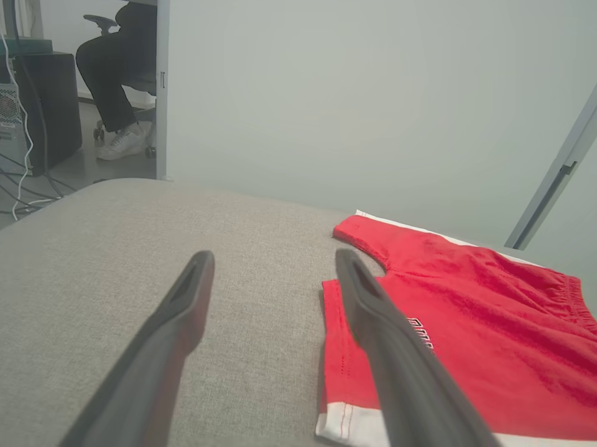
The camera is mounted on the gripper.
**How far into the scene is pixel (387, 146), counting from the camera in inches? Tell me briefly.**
Close to 29.1 in.

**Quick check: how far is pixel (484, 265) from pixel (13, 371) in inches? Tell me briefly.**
roughly 17.8 in

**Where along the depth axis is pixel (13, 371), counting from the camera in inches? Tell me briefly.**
7.3 in or so.

